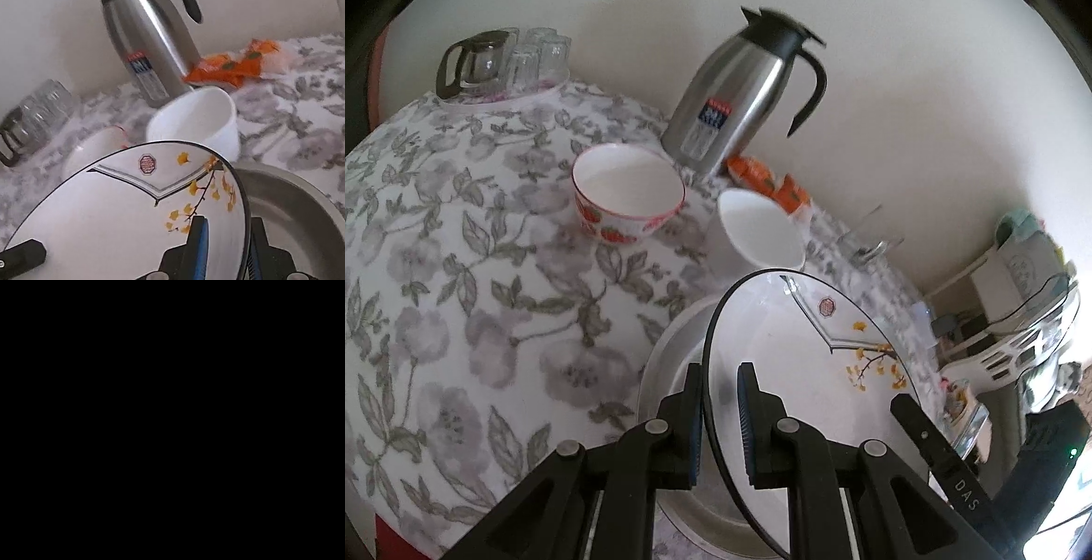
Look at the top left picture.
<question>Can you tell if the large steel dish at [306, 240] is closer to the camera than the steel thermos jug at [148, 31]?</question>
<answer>yes</answer>
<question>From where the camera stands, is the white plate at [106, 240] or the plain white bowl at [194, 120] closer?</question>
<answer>the white plate</answer>
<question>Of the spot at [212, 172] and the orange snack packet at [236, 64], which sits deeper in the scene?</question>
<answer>the orange snack packet at [236, 64]</answer>
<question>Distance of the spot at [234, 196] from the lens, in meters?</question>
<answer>0.131 m</answer>
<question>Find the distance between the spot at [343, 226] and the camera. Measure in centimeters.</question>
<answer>15.6 cm</answer>
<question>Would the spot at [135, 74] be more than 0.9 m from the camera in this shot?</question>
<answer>no</answer>
